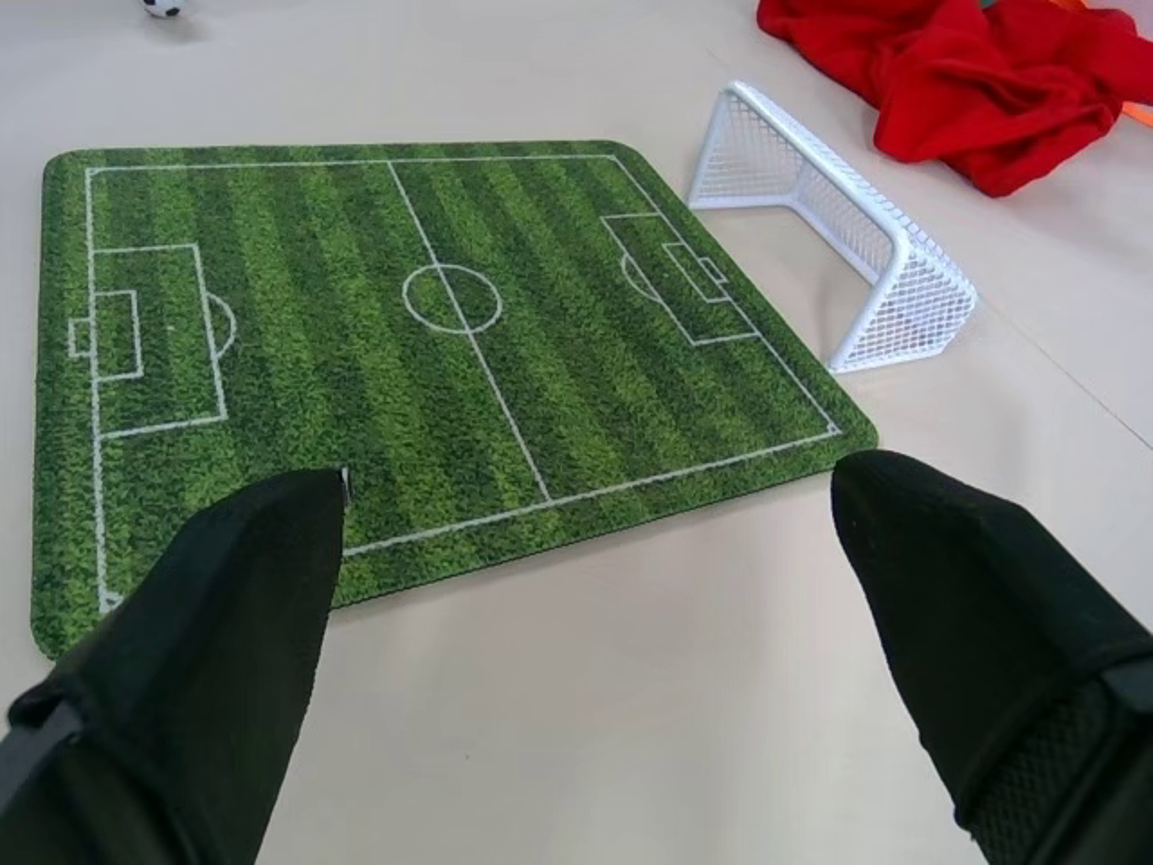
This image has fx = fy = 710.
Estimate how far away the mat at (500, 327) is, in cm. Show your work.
True span ≈ 24.0 cm
Edge pixels: (37, 408), (752, 284)
Apparent span = √((752 - 37)² + (408 - 284)²) = 726 px
Distance = focal length × true span / apparent span = 710 × 24.0 / 726 = 23.5 cm
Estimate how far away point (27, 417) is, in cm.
17.9
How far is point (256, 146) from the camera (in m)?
0.279
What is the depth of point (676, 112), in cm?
38.3
